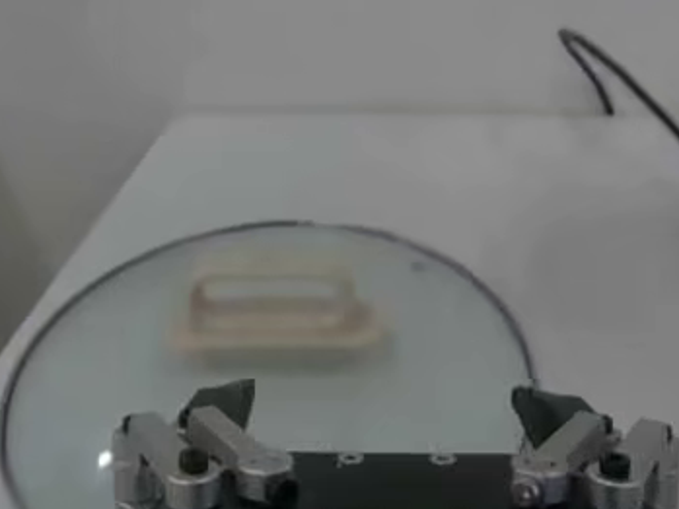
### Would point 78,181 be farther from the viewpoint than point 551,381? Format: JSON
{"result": true}

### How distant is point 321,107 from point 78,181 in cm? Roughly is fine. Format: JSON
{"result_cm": 28}

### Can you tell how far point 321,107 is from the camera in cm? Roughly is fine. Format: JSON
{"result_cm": 65}

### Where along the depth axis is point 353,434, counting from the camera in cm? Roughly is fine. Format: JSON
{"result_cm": 30}

